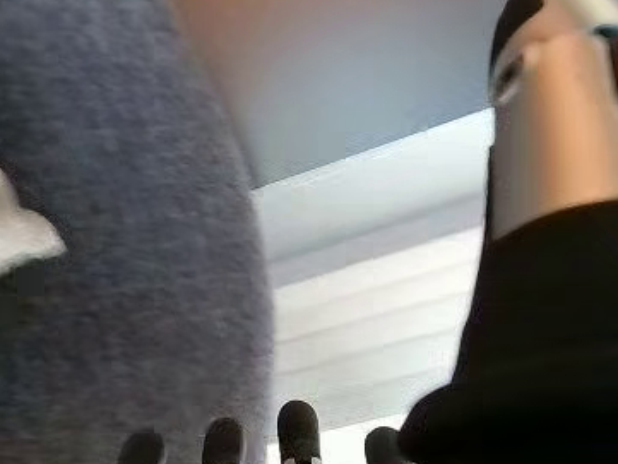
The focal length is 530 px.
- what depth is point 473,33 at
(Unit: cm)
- 64.9 cm
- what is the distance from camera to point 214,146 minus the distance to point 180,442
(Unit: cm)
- 15.1 cm
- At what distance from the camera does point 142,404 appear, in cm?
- 43.3 cm
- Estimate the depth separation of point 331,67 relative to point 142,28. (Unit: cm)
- 14.5 cm
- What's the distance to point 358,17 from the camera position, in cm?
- 66.0 cm
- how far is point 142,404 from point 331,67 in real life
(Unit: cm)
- 44.8 cm
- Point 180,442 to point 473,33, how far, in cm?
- 54.2 cm
